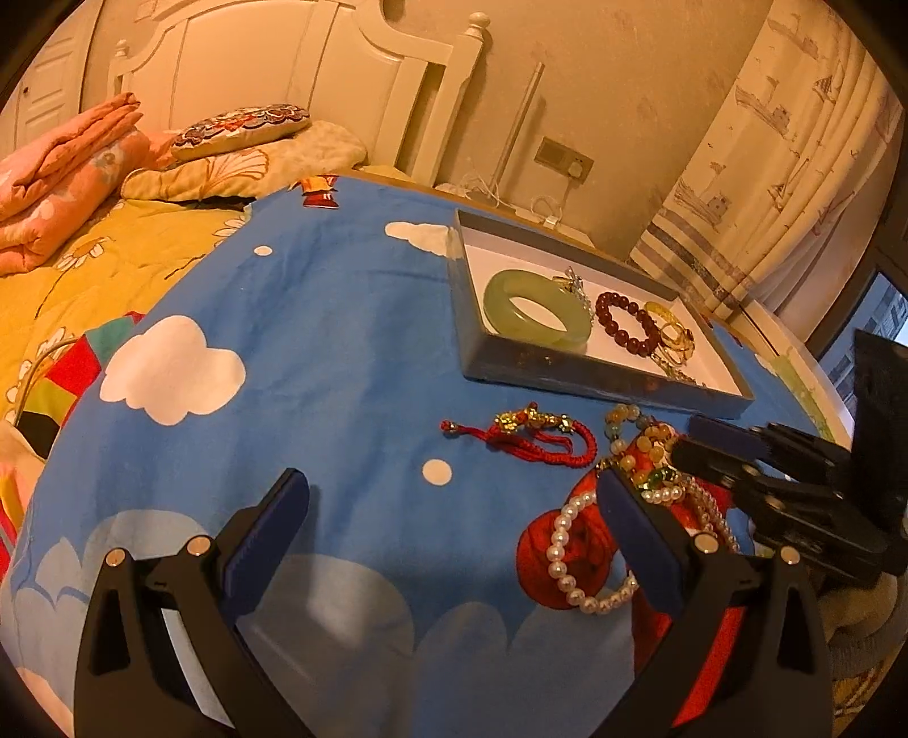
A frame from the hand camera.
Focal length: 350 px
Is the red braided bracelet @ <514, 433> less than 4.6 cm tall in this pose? Yes.
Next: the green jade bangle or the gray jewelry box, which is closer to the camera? The gray jewelry box.
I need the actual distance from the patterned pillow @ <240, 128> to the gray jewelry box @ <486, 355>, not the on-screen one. 80.2 cm.
